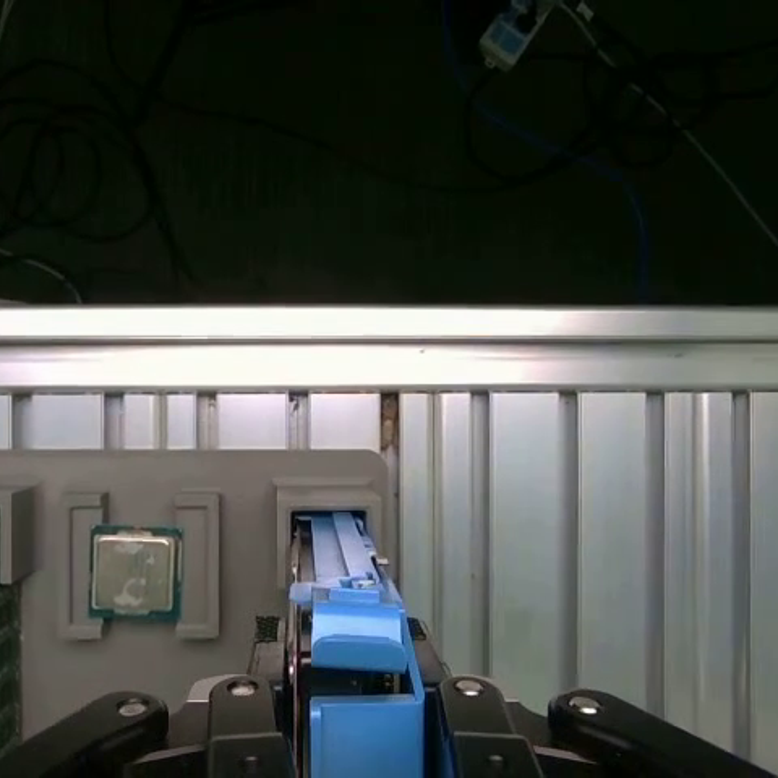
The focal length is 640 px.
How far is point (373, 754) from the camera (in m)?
0.11
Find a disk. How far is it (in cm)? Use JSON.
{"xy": [347, 641], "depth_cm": 11.9}
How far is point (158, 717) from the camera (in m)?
0.10
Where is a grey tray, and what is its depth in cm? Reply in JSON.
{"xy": [232, 488], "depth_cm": 26.9}
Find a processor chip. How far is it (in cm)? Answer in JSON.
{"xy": [135, 574], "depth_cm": 25.6}
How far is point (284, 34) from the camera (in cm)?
110.2
